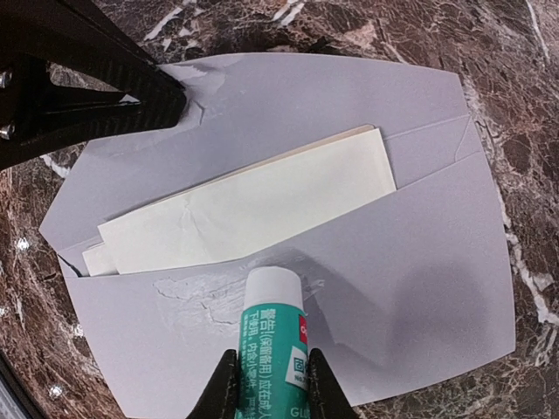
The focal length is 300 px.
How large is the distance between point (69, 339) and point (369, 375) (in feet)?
0.594

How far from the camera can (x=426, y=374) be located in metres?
0.108

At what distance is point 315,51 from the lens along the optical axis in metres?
0.115

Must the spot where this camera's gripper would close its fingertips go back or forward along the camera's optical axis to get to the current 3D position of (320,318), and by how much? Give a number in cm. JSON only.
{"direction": "forward", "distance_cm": 2.4}

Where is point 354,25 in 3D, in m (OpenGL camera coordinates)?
(0.036, 0.081, -0.111)

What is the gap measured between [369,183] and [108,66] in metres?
0.100

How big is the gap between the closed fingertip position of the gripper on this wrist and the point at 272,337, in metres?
0.017

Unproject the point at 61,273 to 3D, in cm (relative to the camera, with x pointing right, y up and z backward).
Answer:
(-13.0, -3.9, -15.2)

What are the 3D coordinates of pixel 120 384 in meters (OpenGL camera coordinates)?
(-0.091, -0.105, -0.144)

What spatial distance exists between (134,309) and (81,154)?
0.270 feet

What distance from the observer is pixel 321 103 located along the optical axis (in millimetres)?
112

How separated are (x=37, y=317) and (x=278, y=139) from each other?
20.6 cm

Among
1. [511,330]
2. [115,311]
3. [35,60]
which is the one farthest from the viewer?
[115,311]

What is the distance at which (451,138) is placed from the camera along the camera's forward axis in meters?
0.104

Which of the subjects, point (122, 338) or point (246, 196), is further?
point (122, 338)

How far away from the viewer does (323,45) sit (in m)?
0.114

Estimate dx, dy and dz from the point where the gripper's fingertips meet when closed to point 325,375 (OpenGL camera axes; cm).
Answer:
(1.4, 0.7, 2.1)

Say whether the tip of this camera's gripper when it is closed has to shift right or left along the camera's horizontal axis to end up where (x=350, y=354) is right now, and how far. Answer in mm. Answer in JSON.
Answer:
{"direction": "right", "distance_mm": 34}

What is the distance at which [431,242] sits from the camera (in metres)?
0.107

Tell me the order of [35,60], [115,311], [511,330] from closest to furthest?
[35,60], [511,330], [115,311]

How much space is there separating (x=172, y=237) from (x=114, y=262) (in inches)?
1.58

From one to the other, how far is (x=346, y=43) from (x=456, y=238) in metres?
0.094

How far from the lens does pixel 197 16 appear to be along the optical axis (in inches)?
5.01

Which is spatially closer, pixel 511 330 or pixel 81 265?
pixel 511 330

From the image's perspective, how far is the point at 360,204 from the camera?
113 millimetres

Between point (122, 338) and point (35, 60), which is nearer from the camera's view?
point (35, 60)

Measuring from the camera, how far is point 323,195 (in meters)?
0.114
